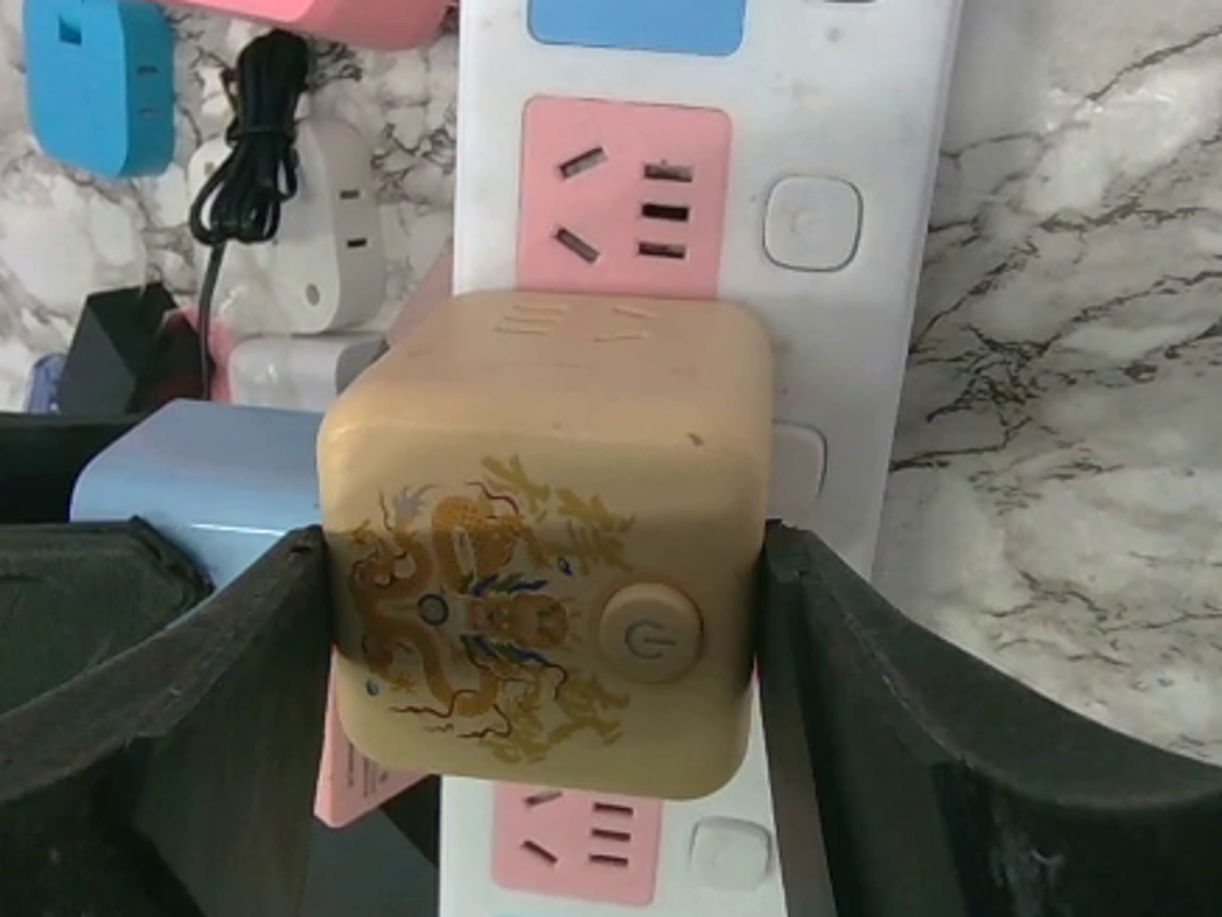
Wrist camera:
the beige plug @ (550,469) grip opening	5 centimeters.
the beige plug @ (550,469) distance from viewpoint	13 centimeters.
